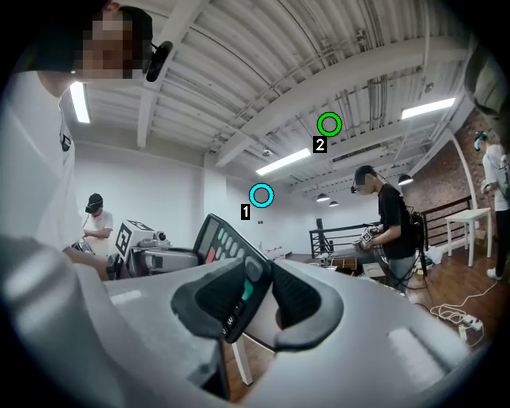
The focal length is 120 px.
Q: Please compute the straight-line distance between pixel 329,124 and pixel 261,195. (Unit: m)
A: 2.61
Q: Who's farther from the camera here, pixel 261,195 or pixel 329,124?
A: pixel 261,195
